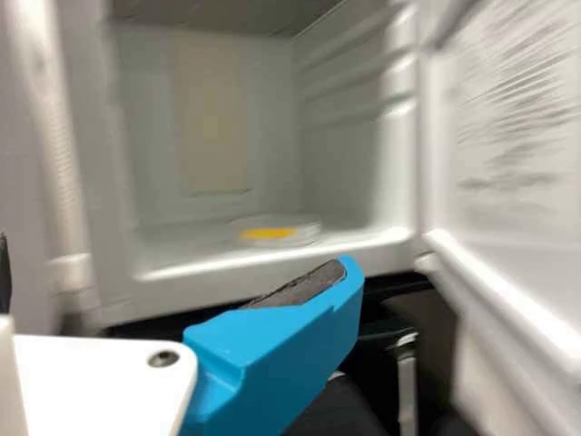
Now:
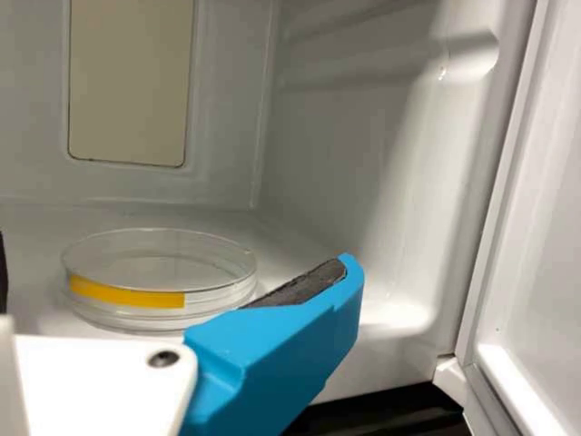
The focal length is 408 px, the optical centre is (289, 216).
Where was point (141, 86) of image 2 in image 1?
[219, 146]
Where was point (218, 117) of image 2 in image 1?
[266, 156]
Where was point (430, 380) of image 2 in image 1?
[412, 267]
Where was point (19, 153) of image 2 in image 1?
[155, 197]
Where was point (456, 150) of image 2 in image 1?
[401, 149]
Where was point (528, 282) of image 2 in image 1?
[435, 198]
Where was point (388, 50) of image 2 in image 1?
[362, 104]
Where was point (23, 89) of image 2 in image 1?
[153, 159]
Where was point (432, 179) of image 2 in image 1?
[394, 165]
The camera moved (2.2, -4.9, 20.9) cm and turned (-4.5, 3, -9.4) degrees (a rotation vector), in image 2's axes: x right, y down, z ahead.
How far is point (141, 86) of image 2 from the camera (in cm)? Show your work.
Match in image 1: (219, 146)
Lens distortion: small
With the camera's turn undone = (219, 146) rotated by (4.5, -3, 9.4) degrees = (211, 99)
Disparity in x = 211 - 141 = 70 px
Pixels from centre = 211 - 289 = -78 px
Depth = (focal length * move right - pixels from centre * move ahead) / disparity = (408 * 2.2 - (-78) * 20.9) / 70 = (897.6 - (-1630.2)) / 70 = 2527.8 / 70 = 36.1 cm
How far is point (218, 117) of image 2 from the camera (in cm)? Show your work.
Match in image 1: (266, 156)
Lens distortion: small
With the camera's turn undone = (266, 156) rotated by (4.5, -3, 9.4) degrees = (257, 118)
Disparity in x = 257 - 218 = 39 px
Pixels from centre = 257 - 289 = -32 px
Depth = (focal length * move right - pixels from centre * move ahead) / disparity = (408 * 2.2 - (-32) * 20.9) / 39 = (897.6 - (-668.8)) / 39 = 1566.4 / 39 = 40.2 cm
